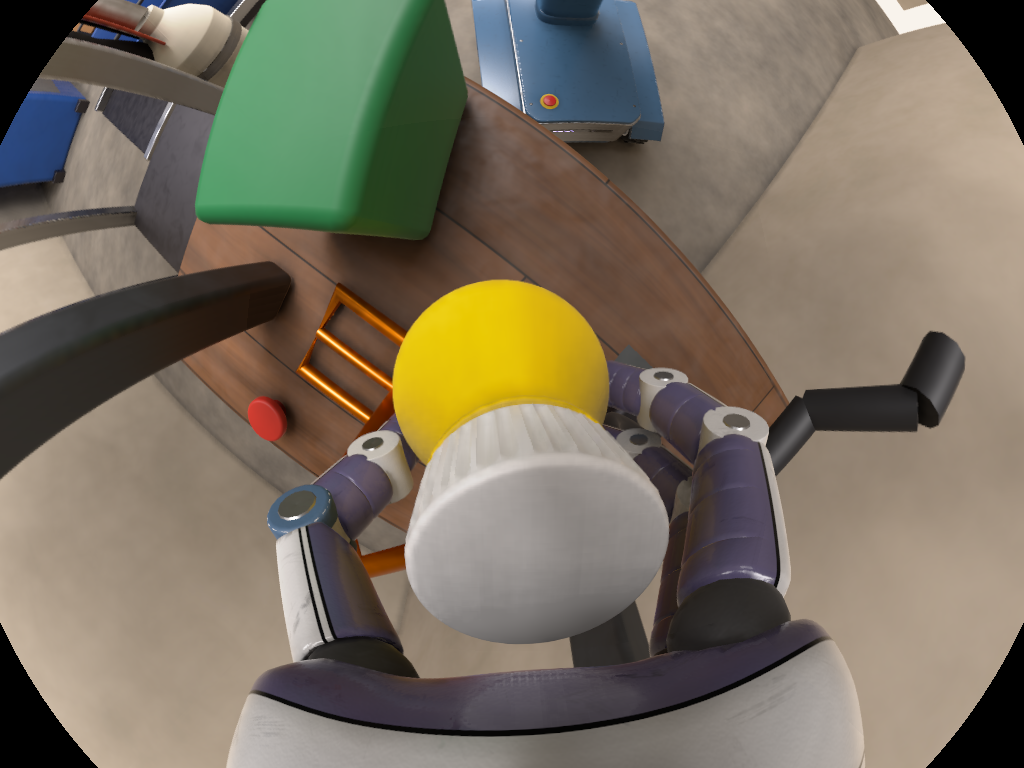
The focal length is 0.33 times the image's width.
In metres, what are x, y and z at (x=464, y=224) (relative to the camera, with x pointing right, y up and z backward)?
(-0.044, 0.148, -0.290)

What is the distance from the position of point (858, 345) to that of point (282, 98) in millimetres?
843

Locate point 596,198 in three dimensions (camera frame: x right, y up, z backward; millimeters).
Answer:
(80, 175, -282)

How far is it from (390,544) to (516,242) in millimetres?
1710

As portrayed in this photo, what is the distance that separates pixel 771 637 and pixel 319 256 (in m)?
0.388

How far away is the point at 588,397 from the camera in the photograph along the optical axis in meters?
0.075

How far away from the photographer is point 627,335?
333mm

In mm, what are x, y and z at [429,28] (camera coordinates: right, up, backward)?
(-43, 186, -104)

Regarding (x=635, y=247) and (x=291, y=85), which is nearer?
(x=291, y=85)

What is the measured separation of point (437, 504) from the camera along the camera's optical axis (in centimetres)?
3.1

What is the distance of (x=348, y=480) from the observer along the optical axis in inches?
3.39

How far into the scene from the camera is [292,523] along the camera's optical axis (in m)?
0.067

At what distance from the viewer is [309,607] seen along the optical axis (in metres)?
0.045

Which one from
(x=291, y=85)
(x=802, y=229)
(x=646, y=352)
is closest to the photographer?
(x=291, y=85)

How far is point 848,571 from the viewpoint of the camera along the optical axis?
0.253 m

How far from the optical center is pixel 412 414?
8.1cm

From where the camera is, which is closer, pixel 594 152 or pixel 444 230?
pixel 444 230

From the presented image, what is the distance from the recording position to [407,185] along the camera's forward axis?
0.182 meters

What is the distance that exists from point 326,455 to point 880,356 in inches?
36.00

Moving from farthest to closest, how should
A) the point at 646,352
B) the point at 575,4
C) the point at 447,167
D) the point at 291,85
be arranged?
1. the point at 575,4
2. the point at 646,352
3. the point at 447,167
4. the point at 291,85

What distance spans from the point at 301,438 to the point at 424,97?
39.4 centimetres

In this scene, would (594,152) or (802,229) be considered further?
(594,152)

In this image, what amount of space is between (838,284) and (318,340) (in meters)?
0.995
